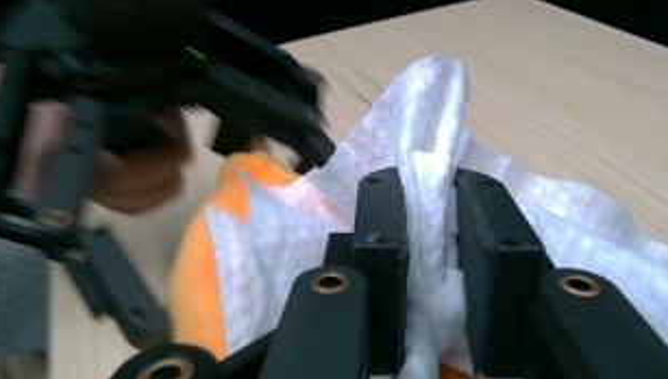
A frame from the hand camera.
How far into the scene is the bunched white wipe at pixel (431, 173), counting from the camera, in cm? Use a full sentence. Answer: The bunched white wipe at pixel (431, 173) is at a depth of 10.2 cm.
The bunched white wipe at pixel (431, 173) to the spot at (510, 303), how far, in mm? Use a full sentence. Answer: As the crow flies, the bunched white wipe at pixel (431, 173) to the spot at (510, 303) is 38 mm.
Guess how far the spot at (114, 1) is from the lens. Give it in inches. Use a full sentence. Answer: In camera coordinates, the spot at (114, 1) has a depth of 6.2 in.
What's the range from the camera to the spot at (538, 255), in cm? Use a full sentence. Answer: From where the picture was taken, the spot at (538, 255) is about 6.9 cm away.
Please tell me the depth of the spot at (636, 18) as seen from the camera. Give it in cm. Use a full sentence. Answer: Relative to the camera, the spot at (636, 18) sits at a depth of 135.7 cm.
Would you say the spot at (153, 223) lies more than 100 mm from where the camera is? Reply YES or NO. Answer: YES
